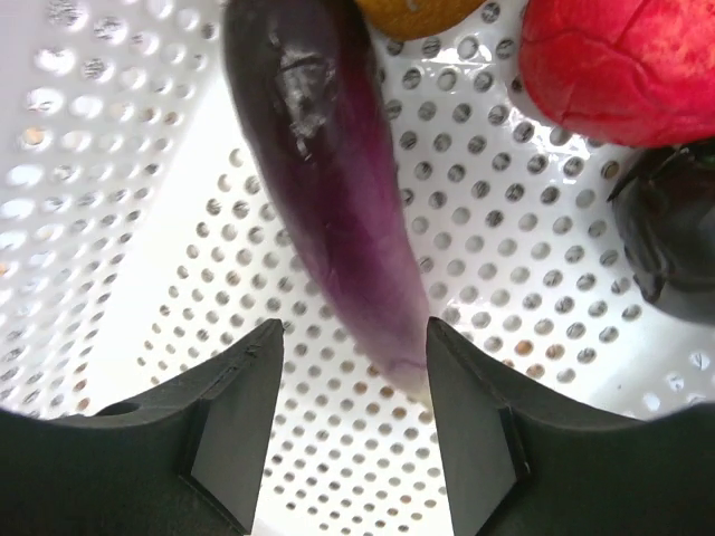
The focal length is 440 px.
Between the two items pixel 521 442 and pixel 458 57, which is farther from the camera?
pixel 458 57

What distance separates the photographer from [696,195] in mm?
109

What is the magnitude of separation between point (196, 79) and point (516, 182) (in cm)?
12.0

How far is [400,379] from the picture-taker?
0.17 metres

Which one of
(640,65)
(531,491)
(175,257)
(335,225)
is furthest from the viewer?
(175,257)

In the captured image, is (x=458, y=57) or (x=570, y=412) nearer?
(x=570, y=412)

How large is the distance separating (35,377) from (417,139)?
18.7 cm

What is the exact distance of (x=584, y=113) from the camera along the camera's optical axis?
10.8cm

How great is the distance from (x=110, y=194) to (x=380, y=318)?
10.6 centimetres

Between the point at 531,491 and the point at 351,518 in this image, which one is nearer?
the point at 531,491

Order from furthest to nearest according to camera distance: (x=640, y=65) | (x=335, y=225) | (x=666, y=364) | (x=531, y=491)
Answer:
(x=666, y=364) → (x=335, y=225) → (x=640, y=65) → (x=531, y=491)

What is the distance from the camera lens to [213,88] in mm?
161

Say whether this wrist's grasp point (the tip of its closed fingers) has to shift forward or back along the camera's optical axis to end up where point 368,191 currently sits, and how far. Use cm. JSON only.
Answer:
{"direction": "back", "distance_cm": 2.2}

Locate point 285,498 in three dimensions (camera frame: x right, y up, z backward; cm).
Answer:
(-3.9, -12.2, -23.5)

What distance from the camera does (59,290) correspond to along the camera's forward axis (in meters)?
0.17

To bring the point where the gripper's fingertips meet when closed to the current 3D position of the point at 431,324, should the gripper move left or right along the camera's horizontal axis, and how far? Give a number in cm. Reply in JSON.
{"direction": "right", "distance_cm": 2.5}

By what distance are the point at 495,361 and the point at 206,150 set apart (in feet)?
0.44

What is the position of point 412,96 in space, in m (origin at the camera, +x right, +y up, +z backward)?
(0.019, 0.062, -0.153)

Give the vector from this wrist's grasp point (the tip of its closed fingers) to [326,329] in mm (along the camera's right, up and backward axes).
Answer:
(-12, -6, -44)

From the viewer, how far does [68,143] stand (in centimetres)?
12.7

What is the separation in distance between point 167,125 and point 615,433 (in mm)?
164

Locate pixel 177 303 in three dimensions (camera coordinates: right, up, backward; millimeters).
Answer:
(-84, -14, -203)

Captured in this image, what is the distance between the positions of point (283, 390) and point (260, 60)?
0.15m

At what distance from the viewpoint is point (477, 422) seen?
8.3 cm

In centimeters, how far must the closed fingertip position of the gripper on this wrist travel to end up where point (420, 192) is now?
5.7

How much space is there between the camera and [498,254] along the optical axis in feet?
0.55

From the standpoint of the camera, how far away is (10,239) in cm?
13.2
